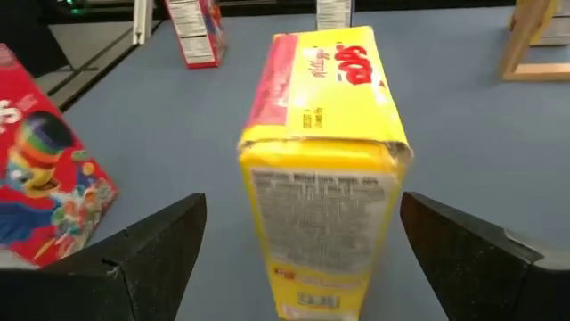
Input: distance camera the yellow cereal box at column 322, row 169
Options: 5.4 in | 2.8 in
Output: 2.8 in
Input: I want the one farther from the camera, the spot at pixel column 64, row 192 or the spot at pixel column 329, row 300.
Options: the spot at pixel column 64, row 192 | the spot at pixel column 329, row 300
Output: the spot at pixel column 64, row 192
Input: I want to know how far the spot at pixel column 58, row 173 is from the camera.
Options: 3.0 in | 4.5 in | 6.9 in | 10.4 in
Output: 6.9 in
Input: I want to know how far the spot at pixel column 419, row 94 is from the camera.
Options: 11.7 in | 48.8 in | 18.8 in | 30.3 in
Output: 11.7 in
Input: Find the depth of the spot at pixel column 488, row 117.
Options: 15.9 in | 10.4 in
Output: 10.4 in
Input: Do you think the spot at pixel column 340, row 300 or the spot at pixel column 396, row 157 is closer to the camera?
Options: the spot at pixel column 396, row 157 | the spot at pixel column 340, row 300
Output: the spot at pixel column 396, row 157
